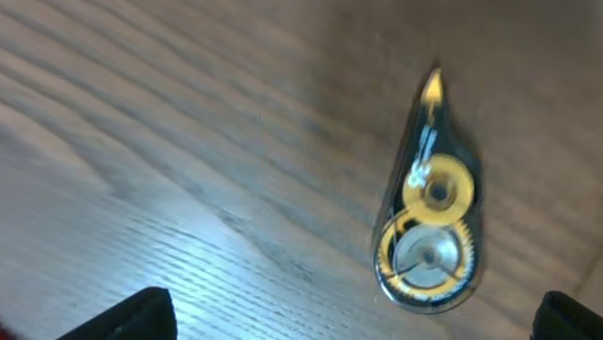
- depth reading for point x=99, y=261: 21 cm
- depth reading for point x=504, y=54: 19 cm
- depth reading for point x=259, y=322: 21 cm
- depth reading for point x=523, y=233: 19 cm
